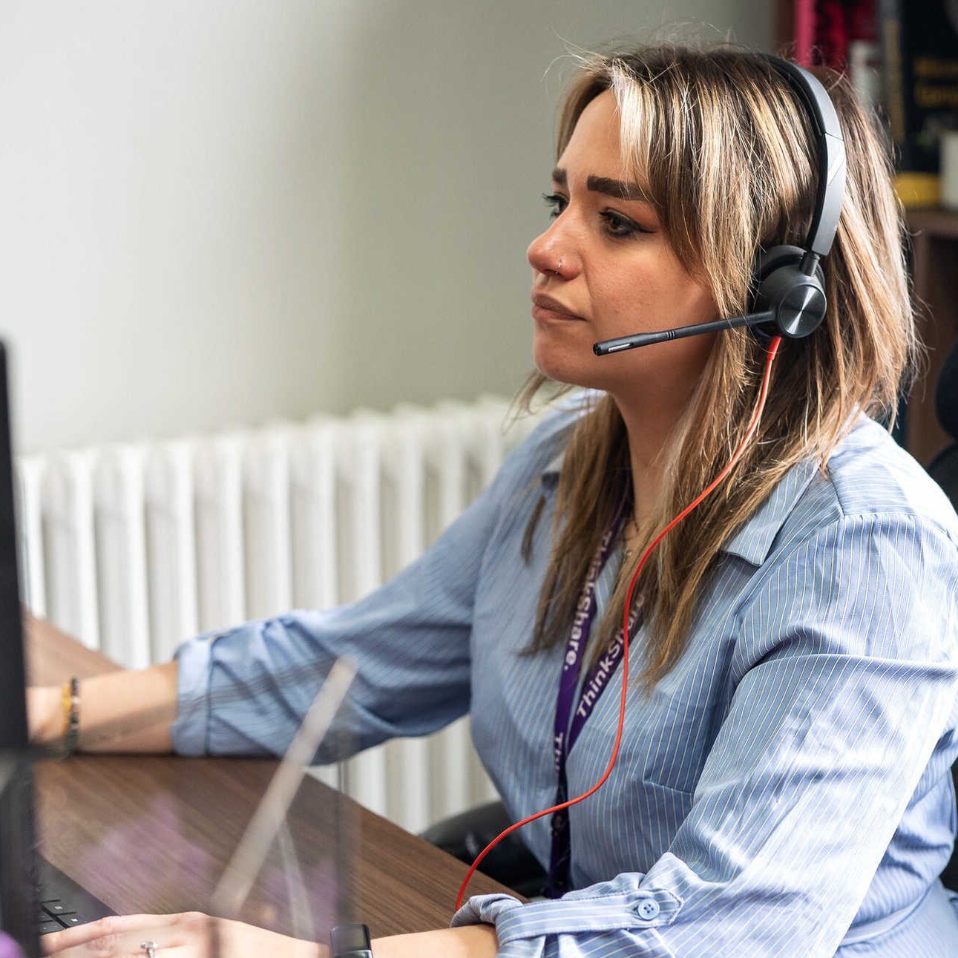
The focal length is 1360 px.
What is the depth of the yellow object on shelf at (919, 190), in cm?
199.0
